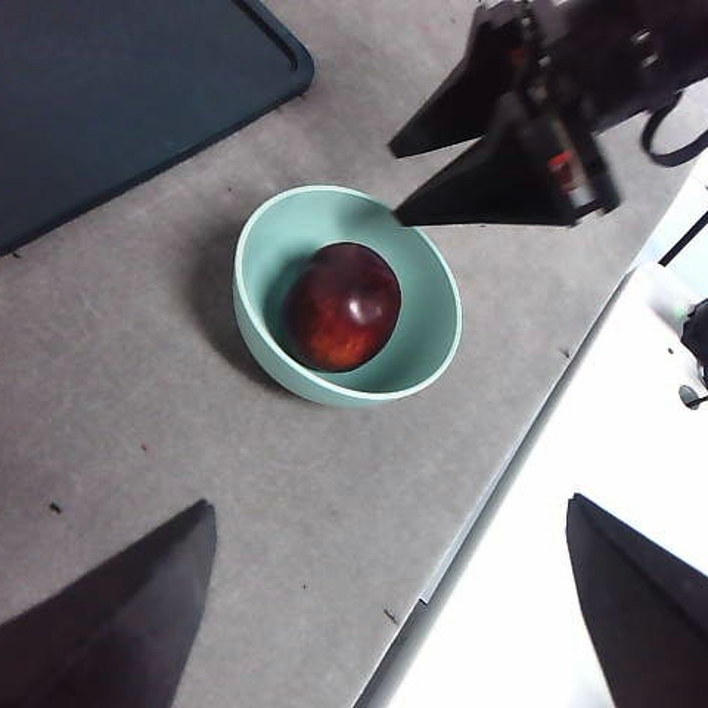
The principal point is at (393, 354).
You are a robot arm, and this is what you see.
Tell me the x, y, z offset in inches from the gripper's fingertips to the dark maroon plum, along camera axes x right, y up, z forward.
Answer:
(-1.0, 2.2, 8.1)
